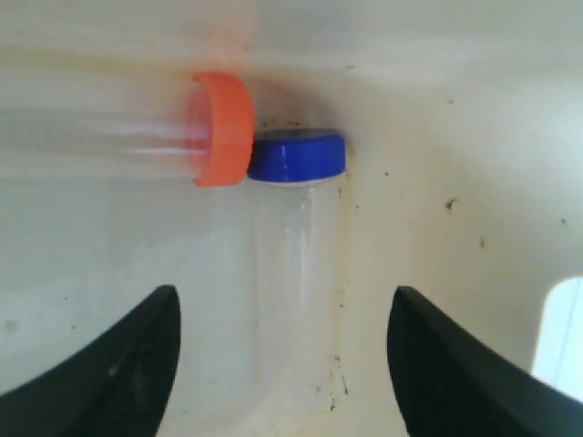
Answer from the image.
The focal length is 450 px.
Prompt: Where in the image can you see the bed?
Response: Can't see any bed

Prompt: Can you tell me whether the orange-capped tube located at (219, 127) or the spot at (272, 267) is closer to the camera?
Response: The orange-capped tube located at (219, 127)

